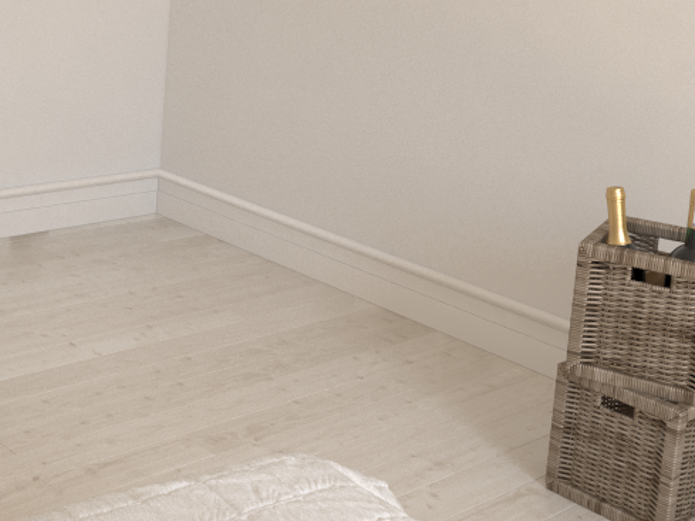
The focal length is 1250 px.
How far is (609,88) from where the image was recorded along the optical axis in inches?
119

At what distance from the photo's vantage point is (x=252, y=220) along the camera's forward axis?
4.00 metres

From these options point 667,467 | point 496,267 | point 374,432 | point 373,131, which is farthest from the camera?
point 373,131

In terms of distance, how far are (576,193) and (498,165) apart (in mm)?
242

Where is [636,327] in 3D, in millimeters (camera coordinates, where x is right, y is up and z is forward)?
(551, -121, 2512)

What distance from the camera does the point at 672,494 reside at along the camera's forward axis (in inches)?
98.8

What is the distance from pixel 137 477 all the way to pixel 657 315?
1059 millimetres

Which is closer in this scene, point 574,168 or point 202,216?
point 574,168

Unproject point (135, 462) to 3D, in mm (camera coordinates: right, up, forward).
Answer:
(-432, -404, 2631)

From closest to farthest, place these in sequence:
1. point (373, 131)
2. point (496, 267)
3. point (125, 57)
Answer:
point (496, 267) < point (373, 131) < point (125, 57)

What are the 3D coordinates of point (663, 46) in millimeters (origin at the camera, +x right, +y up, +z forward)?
(726, 492, 2901)

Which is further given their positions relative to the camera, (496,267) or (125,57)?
(125,57)

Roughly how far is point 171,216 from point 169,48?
1.88ft

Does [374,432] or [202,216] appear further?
[202,216]

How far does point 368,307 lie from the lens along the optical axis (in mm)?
3645

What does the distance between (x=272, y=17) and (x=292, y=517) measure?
8.45 feet

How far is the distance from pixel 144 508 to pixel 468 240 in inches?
82.2

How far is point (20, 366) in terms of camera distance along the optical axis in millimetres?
3015

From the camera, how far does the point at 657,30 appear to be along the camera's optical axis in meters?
2.90

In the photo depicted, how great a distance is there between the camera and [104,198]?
4179 mm

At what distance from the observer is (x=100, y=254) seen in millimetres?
3864

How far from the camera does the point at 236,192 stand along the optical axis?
4.05 m

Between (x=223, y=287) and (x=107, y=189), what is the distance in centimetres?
73
